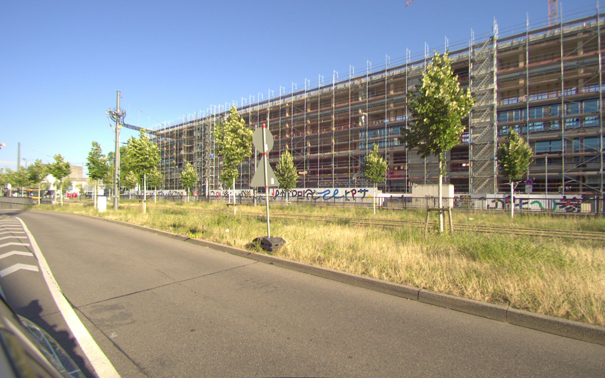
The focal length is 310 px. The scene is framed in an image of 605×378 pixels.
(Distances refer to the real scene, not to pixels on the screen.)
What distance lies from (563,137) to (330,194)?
27.7m

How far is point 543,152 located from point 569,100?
8468mm

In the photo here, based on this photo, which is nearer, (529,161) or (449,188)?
(529,161)

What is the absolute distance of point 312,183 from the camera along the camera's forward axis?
56.4 m

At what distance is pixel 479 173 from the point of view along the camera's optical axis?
40.1 meters

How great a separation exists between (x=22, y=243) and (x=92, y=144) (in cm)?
2289

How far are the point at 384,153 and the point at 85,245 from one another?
44797mm

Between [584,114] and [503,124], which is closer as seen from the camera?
[584,114]

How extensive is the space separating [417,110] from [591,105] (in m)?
35.4

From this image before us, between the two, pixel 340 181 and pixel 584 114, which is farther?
pixel 340 181

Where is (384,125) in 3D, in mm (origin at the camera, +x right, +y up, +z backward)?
(13336, 9357, -48578)

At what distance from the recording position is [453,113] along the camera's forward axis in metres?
8.53

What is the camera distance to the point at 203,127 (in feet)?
255

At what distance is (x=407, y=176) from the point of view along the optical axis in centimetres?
4591

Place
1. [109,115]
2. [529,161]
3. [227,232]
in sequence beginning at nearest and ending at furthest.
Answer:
[227,232] < [529,161] < [109,115]

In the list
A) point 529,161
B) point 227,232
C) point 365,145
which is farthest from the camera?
point 365,145

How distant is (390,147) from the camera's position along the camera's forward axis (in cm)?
4781

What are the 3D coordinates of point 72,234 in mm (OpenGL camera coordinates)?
(-8126, -1638, -11365)

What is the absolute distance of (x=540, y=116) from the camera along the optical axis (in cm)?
3474

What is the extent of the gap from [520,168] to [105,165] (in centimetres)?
3320

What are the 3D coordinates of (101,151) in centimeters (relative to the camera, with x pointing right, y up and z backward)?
(-1828, 332, -2924)

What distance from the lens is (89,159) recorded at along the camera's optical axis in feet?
92.3

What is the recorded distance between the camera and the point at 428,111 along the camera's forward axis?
29.5 feet
